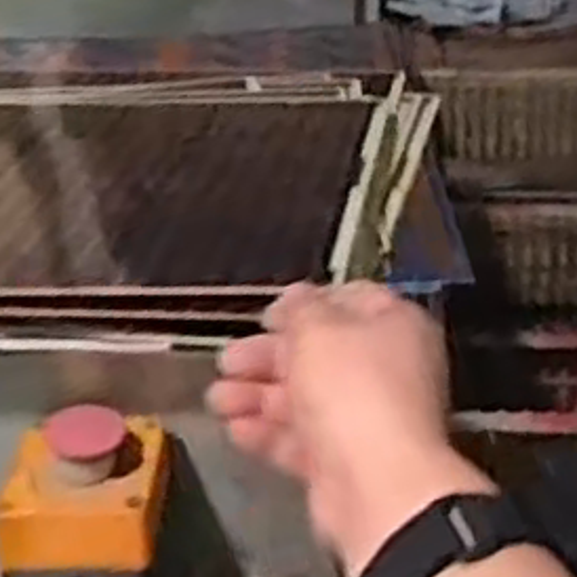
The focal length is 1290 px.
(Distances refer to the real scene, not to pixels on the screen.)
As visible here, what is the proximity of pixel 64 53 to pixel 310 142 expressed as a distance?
303 millimetres

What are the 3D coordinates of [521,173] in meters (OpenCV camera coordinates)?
(0.212, -0.105, 1.170)

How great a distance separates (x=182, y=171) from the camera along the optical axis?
899 millimetres

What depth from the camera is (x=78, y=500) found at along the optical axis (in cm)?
60.3

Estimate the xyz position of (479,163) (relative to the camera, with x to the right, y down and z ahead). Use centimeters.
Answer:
(17.3, -11.4, 116.3)

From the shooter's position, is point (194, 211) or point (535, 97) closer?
point (194, 211)

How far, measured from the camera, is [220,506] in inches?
27.14

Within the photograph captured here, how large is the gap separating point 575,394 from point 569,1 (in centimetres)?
64.8

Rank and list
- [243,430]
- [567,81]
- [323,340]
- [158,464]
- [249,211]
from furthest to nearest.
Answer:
[567,81] → [249,211] → [158,464] → [243,430] → [323,340]

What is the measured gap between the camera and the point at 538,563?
406mm

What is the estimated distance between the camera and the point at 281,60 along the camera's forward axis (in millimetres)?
1001

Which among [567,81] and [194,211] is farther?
[567,81]

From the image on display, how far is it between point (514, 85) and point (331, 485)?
70.4 centimetres

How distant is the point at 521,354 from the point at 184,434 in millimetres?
274

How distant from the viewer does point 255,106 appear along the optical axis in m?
0.864

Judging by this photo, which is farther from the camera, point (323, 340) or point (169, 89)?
point (169, 89)

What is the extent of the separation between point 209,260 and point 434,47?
523 mm

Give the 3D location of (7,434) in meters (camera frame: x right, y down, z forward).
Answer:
(-0.143, 0.074, 0.670)

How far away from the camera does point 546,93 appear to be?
3.653 ft

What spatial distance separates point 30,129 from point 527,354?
1.239 feet

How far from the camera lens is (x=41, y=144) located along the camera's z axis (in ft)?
2.984

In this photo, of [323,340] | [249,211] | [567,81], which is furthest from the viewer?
[567,81]

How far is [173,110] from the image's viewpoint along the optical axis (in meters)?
0.884
